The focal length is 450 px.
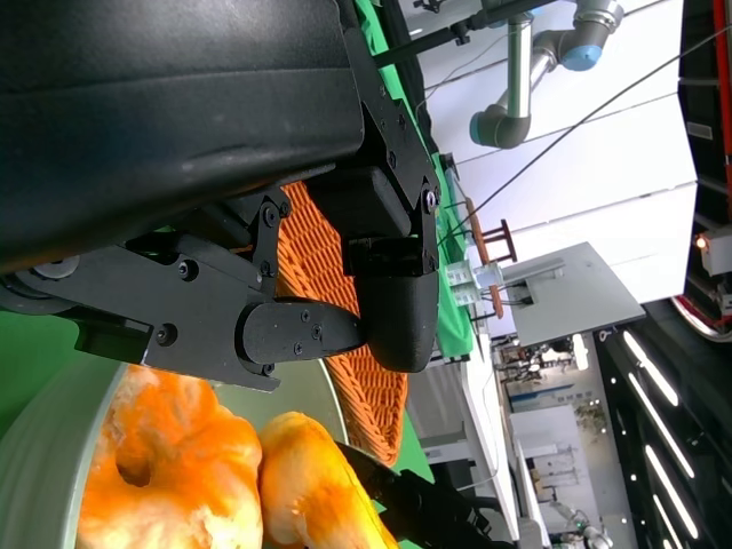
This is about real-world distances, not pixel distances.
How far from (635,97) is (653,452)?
212.81 inches

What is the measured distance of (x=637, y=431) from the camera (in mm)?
5601

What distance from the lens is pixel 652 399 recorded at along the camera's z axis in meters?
5.51

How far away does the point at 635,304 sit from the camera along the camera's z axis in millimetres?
1280

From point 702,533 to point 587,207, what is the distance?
5656mm

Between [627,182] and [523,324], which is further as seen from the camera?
[627,182]

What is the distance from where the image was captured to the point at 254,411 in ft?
0.89

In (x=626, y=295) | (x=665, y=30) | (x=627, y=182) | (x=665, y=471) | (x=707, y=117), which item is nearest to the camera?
(x=626, y=295)

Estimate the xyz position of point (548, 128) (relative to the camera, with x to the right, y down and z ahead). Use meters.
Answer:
(0.738, -0.621, 1.874)

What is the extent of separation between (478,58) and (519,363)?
452.2 cm

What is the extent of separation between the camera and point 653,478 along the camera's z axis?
18.245 ft

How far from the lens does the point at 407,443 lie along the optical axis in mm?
691

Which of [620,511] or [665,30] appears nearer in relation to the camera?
[665,30]

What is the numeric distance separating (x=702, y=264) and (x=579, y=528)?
3.44 metres

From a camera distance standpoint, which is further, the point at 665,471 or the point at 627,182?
the point at 665,471

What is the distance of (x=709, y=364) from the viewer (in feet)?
16.55

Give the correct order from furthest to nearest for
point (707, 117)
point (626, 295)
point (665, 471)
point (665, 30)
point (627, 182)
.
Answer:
1. point (665, 471)
2. point (707, 117)
3. point (627, 182)
4. point (665, 30)
5. point (626, 295)

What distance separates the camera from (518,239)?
2.13 meters

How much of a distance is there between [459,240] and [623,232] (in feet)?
3.74

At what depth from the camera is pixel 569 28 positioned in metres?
1.57

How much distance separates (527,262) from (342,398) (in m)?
1.47

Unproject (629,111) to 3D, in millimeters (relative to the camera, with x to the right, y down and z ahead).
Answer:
(1047, -672, 1804)

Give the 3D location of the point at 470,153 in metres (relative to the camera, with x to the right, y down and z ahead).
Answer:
(0.435, -0.548, 2.004)
